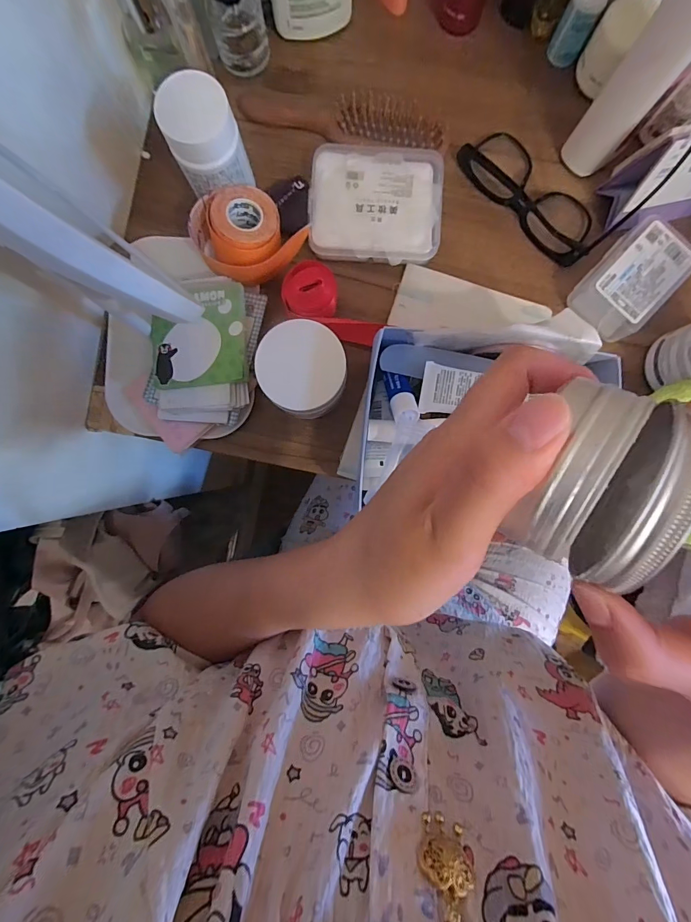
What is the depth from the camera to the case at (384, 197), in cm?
33.9
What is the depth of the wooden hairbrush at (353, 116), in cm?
33.7
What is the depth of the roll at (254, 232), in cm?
32.5
